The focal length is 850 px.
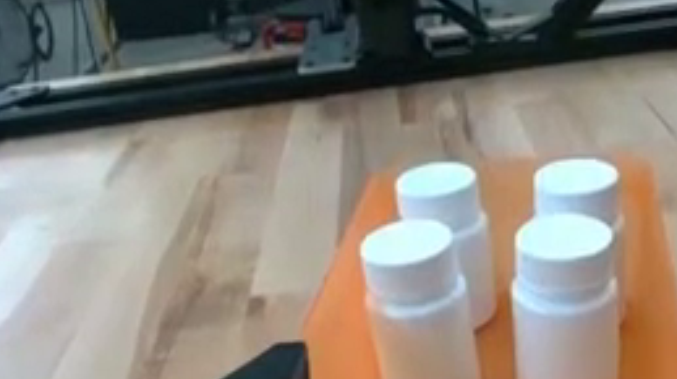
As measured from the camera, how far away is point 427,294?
30.8 centimetres

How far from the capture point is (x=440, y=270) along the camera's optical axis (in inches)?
12.13

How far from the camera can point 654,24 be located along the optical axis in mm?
687

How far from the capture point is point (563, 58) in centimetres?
69.4

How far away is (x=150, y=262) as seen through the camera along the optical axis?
0.496 metres

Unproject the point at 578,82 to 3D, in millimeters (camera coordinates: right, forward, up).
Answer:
(189, 648, 83)

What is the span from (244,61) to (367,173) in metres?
0.255

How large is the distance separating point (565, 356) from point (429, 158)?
11.13 inches

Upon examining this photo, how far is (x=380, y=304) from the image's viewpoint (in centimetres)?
31.6

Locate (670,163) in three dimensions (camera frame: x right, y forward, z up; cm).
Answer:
(20.2, 49.7, 1.6)

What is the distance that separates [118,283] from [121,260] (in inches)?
1.15

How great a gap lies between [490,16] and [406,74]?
0.115 meters

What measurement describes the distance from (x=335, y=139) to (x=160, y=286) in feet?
0.638

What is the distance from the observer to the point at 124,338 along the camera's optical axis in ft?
1.392

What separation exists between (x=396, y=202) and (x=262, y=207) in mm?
169

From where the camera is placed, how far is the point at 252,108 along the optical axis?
2.290 feet

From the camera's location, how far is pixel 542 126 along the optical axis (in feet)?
1.899

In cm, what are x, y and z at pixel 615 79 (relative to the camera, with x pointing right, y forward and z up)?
(21.6, 64.3, 8.5)
